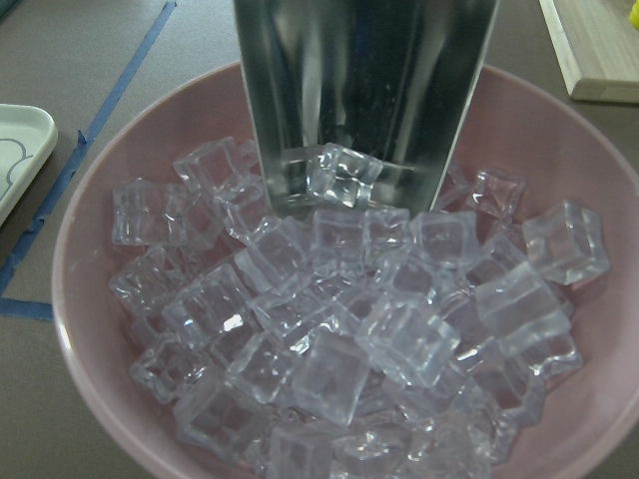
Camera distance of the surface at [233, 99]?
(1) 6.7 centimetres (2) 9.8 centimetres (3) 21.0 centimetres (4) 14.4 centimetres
3
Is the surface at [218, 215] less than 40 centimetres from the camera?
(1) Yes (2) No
1
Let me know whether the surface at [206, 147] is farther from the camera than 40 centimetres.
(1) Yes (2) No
2
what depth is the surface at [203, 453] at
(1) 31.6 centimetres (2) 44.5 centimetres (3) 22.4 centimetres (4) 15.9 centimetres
4
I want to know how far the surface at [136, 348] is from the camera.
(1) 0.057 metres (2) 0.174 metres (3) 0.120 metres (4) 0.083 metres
2
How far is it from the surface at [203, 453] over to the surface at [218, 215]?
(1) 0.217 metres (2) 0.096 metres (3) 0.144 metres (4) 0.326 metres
2
